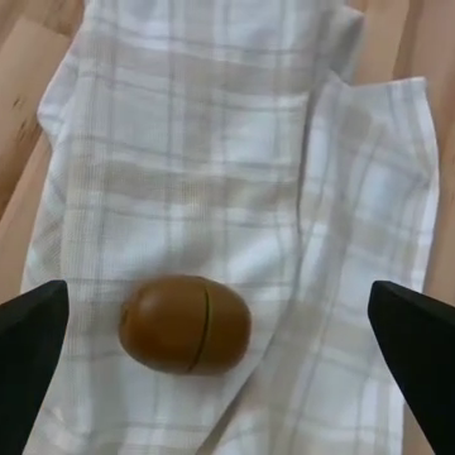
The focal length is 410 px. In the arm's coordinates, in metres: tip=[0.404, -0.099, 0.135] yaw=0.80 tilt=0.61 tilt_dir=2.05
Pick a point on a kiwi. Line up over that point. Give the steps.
Kiwi: at (185, 325)
Spot straight below the gripper: (175, 311)
Error right in the picture ≈ 0.004 m
Error up in the picture ≈ -0.006 m
Picture right, in the arm's axes = (cos(yaw), sin(yaw)) = (cos(0.80), sin(0.80)) = (0.697, 0.717)
Picture up, in the arm's axes = (-sin(yaw), cos(yaw)) = (-0.717, 0.697)
Move = error right · picture right + error up · picture up = 0.004 · (0.697, 0.717) + (-0.006) · (-0.717, 0.697) = (0.007, -0.001) m
Goal = tip + move = (0.404, -0.099) + (0.007, -0.001) = (0.411, -0.100) m
Distance to move = √(0.007² + (-0.001)²) = 0.007 m
Lined up already (within 0.02 m)? 0.007 < 0.02, so yes
